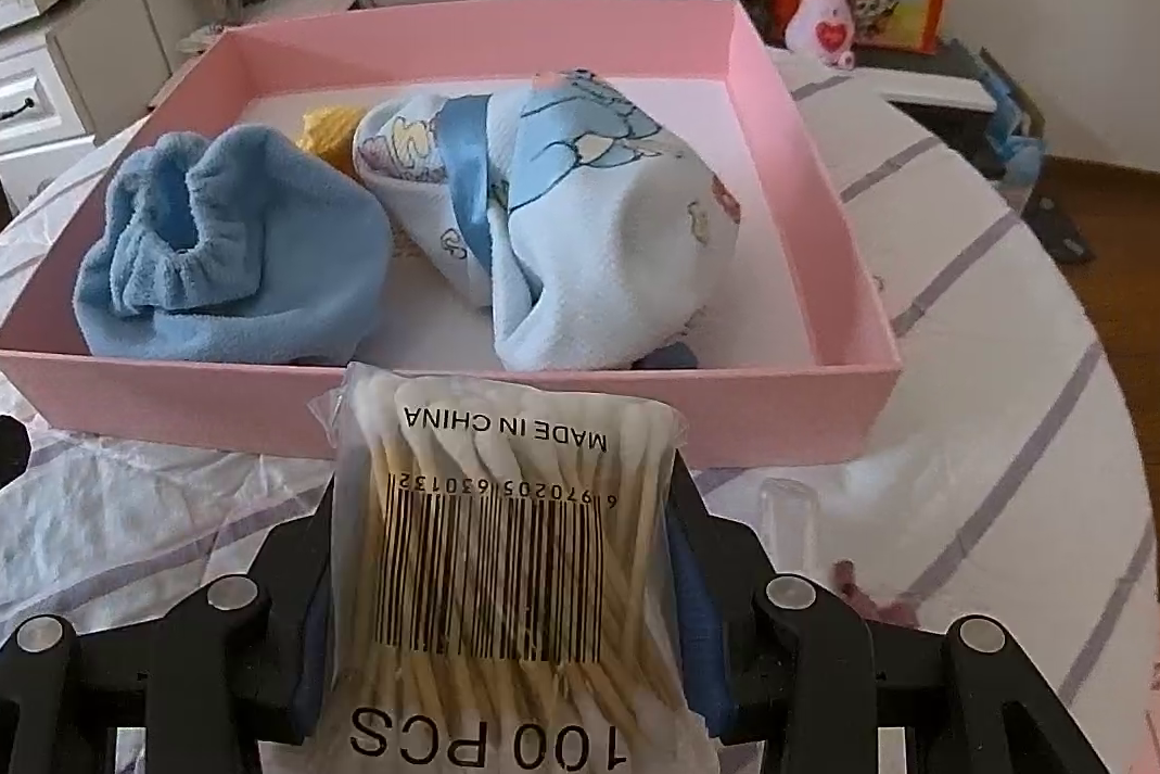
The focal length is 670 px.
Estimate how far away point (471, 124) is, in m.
0.208
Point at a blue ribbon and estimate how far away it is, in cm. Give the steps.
Position in the image: (462, 124)
Edge pixels: (462, 97), (464, 242)
Size in pixels = sqrt((464 - 462)^2 + (242 - 97)^2) = 145 px
Actual size ≈ 4.8 cm
Distance = focal length * actual size / size in pixels = 670 * 4.8 / 145 = 22.2 cm
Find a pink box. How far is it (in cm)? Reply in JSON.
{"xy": [806, 408], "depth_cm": 16.8}
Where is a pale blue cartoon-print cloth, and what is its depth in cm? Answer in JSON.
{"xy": [571, 217], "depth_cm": 16.9}
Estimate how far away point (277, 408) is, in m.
0.188
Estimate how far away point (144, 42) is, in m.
1.066
